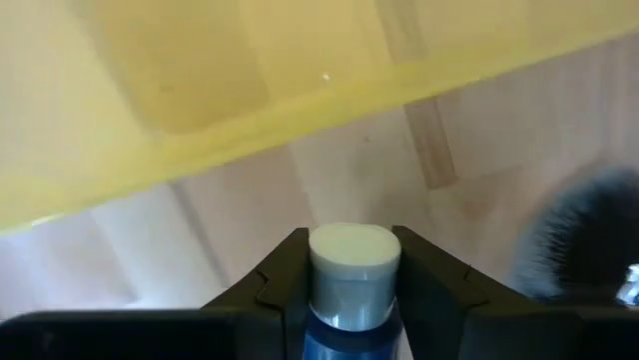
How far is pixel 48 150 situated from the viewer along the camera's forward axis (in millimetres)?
127

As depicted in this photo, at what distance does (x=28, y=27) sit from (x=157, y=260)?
0.098 m

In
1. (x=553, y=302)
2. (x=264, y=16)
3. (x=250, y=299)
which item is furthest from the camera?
(x=553, y=302)

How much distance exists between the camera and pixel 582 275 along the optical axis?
126 millimetres

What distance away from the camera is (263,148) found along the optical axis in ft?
0.398

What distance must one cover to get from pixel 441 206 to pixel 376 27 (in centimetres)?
6.8

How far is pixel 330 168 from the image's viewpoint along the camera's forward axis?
0.121 m

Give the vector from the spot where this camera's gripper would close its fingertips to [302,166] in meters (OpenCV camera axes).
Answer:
(-0.018, -0.025, 0.012)

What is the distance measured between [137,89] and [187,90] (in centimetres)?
1.9

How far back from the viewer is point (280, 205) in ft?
0.417

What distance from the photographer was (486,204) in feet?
0.397

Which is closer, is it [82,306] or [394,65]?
[394,65]

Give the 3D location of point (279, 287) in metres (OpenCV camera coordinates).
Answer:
(-0.009, 0.021, 0.065)

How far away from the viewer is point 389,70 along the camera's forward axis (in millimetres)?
111

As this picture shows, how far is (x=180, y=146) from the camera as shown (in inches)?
4.85

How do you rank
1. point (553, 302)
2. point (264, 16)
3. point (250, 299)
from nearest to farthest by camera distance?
point (250, 299) → point (264, 16) → point (553, 302)

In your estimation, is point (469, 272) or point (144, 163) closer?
point (469, 272)

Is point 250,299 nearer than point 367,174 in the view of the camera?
Yes

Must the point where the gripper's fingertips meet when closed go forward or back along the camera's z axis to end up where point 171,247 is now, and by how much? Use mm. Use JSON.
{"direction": "forward", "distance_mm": 26}

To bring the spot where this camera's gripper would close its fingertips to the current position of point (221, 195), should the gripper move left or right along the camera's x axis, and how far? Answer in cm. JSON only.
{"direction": "left", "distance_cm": 5.0}

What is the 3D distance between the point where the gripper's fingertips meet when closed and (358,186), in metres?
0.022

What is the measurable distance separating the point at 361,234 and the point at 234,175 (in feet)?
0.192

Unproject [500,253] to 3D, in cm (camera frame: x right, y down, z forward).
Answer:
(7.0, 2.8, 12.6)

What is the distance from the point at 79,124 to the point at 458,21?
5.62 inches

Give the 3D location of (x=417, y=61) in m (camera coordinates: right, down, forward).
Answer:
(0.032, -0.041, 0.109)

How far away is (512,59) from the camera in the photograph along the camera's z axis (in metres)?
0.107

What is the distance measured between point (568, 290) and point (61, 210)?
211mm
